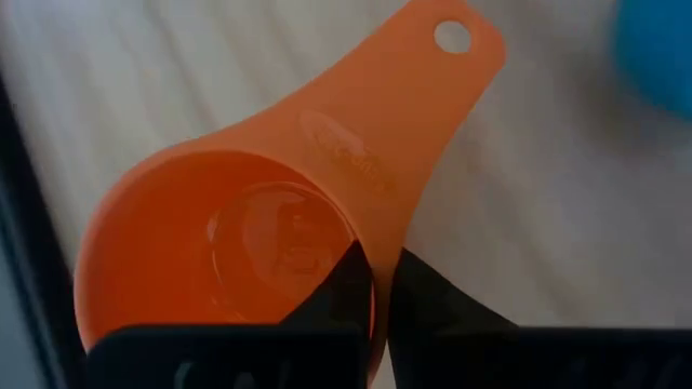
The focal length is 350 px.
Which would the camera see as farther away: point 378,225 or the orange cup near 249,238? The orange cup near 249,238
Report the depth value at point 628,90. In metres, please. 0.12 metres
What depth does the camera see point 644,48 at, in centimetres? 12 centimetres
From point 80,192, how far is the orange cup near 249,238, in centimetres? 14 centimetres
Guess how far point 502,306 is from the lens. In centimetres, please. 13 centimetres
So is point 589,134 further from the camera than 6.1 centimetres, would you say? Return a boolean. True
